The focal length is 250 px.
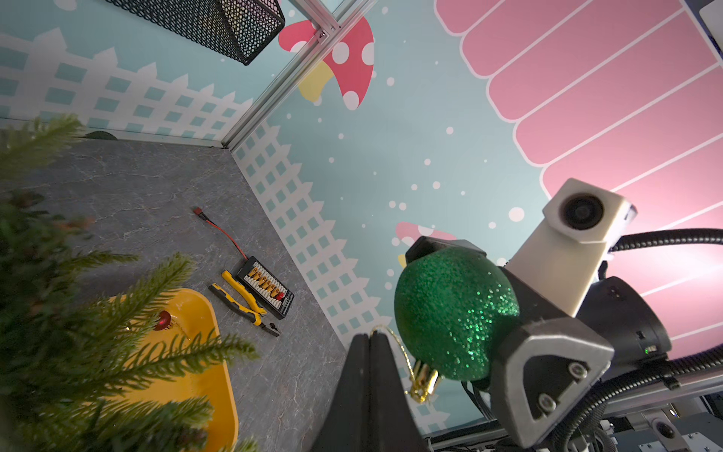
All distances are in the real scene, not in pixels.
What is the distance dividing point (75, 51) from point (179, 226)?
0.286 meters

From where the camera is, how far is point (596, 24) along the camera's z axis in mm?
455

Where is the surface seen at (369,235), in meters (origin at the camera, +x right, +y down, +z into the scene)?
(0.017, 0.041, 0.693)

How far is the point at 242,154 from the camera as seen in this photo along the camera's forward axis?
0.765 metres

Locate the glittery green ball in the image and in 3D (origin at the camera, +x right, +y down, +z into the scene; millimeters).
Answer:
(453, 313), at (34, 34, 97)

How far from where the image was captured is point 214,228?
57.4 cm

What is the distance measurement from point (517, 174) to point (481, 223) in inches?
4.78

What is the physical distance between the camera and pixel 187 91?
54.3cm

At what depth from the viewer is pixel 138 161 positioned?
1.649 ft

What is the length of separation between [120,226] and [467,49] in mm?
722

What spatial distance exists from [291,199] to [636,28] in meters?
0.800

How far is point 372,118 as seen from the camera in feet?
2.031

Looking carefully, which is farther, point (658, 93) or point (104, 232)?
point (658, 93)

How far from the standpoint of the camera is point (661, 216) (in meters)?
0.480

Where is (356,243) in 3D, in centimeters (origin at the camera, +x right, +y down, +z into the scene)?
(-2.0, 6.3, 71.0)

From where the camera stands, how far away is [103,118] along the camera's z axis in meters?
0.477

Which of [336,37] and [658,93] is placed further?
[336,37]

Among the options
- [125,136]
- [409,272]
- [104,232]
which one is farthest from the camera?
[125,136]
